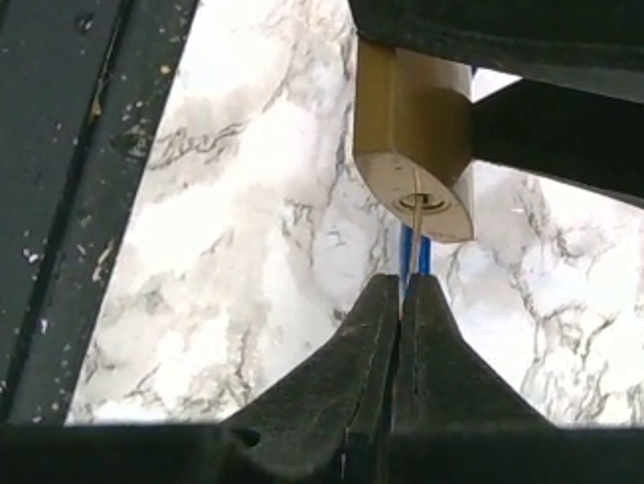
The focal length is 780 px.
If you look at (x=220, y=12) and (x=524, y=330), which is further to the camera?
(x=524, y=330)

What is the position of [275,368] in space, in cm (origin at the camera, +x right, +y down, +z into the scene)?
(-2.0, 5.6, 35.7)

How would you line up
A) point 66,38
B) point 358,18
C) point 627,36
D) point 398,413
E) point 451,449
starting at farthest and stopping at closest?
point 66,38
point 358,18
point 627,36
point 398,413
point 451,449

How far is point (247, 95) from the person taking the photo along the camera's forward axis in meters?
0.344

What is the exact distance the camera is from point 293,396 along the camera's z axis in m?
0.090

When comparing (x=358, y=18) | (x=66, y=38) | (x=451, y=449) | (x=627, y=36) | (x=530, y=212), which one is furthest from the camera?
(x=530, y=212)

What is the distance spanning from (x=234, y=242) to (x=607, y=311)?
19.7 cm

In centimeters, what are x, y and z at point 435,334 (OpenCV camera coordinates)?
(1.6, 1.3, 10.8)

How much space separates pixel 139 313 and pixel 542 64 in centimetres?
25.3

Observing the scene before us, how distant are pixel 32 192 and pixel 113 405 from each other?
0.094m

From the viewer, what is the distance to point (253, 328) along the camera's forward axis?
35.4cm

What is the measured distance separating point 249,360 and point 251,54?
13.5 centimetres

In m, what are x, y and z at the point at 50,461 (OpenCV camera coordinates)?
(-0.012, 0.009, 0.036)

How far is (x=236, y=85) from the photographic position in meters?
0.343

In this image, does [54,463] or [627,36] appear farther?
[627,36]

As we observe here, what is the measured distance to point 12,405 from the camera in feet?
1.100

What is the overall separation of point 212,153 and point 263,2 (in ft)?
0.229

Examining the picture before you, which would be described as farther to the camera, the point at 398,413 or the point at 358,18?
the point at 358,18

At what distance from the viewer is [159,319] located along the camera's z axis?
344mm

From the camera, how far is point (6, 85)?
1.061 ft

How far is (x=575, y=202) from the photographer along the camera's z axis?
387mm

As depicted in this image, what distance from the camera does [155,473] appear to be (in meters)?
0.035

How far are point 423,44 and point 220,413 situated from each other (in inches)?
9.79
